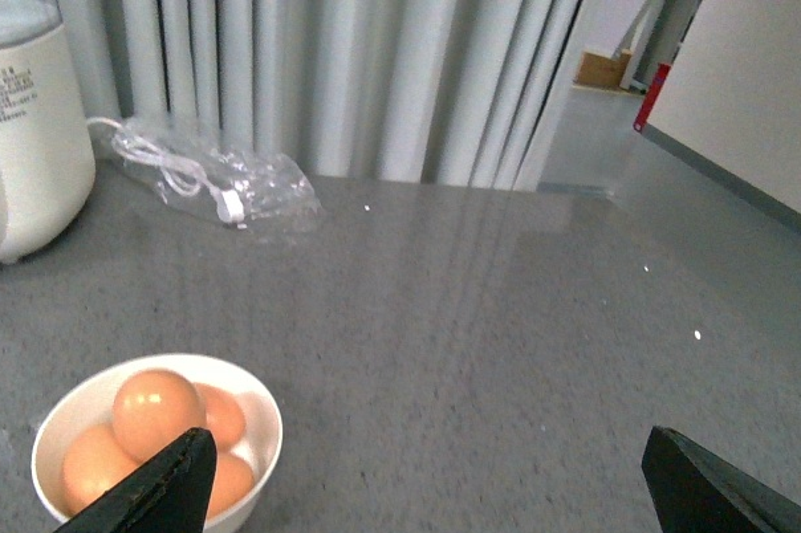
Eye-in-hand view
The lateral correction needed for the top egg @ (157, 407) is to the left.
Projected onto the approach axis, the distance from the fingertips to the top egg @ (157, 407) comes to 12 centimeters.
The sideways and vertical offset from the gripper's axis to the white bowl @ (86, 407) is 17 centimeters left and 11 centimeters down.
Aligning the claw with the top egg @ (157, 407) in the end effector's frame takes 11 centimeters left and 9 centimeters down.
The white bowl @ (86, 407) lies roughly 25 centimeters from the fingertips.
